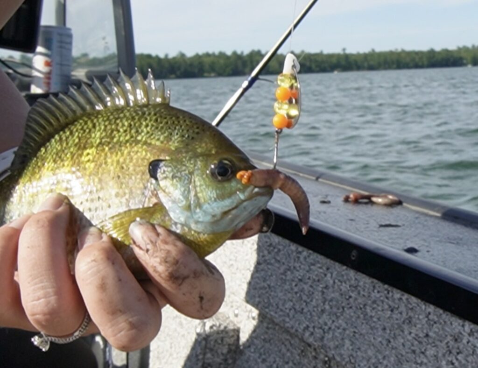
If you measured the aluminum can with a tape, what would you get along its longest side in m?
My estimate is 0.12m.
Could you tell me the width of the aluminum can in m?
Close to 0.07m.
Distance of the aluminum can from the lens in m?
Maybe 1.69m.
